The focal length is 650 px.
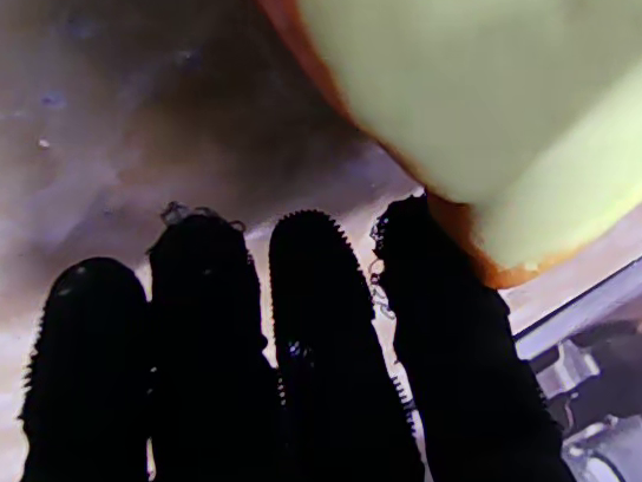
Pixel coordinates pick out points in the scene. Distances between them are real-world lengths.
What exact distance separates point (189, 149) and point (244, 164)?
0.50 inches

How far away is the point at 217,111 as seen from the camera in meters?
0.118

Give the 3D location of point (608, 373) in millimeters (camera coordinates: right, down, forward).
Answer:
(133, 62, 281)

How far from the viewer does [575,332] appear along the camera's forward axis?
0.962 feet

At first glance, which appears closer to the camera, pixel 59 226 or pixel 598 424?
pixel 59 226

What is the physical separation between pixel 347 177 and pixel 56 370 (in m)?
0.070

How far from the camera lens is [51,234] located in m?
0.134

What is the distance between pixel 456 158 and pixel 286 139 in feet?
0.159

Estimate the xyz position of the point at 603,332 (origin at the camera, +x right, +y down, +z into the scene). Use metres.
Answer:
(0.133, 0.043, 0.286)

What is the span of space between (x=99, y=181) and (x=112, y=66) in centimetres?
2.8

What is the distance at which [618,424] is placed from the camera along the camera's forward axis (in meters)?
0.273

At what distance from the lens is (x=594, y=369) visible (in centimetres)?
28.6

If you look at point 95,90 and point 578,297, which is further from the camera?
point 578,297

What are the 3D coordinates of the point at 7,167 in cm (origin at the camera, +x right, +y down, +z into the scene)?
(-5.0, -1.2, 11.5)

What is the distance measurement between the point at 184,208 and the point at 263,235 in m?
0.024

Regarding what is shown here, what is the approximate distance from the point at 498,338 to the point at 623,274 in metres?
0.201

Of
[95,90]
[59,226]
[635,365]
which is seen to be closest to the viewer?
[95,90]

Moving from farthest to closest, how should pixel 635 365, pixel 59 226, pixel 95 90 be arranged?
pixel 635 365
pixel 59 226
pixel 95 90

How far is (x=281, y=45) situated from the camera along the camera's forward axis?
11.0cm

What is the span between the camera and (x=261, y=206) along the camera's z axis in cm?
14.8

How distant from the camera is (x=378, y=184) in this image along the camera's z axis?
15.5 centimetres

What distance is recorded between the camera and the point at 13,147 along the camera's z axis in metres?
0.111
